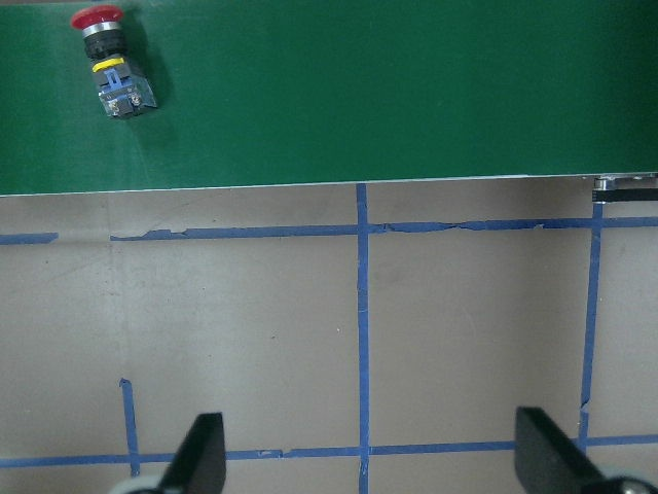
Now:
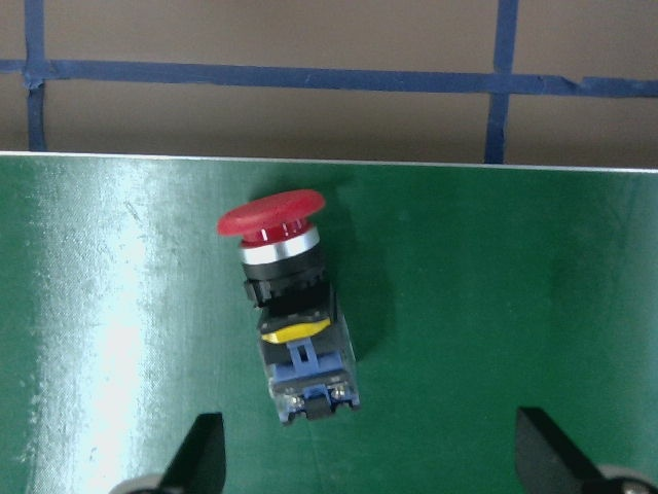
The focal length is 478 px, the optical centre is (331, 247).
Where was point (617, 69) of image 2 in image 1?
out of view
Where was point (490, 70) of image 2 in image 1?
out of view
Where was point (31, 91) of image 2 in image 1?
out of view
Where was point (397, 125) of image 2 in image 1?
out of view
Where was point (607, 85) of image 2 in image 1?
out of view
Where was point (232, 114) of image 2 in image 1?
out of view
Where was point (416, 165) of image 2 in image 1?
out of view
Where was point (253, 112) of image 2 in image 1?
out of view
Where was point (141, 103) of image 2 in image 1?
out of view
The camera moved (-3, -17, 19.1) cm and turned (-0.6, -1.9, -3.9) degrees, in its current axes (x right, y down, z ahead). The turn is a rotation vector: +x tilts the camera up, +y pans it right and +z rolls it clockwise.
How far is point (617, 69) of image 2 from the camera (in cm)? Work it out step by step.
In image 1: out of view, so can't triangulate
Depth by eye: about 24.3 cm
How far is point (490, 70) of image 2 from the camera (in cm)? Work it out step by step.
In image 1: out of view, so can't triangulate
Depth by eye: about 24.4 cm
